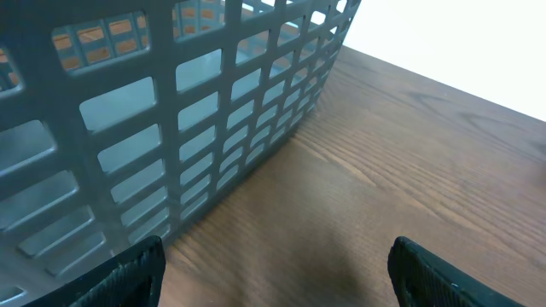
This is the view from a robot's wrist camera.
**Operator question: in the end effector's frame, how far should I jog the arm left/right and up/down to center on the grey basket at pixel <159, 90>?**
Left: 1.7 in, up: 1.8 in.

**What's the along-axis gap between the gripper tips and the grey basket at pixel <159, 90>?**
Approx. 1.4 in.

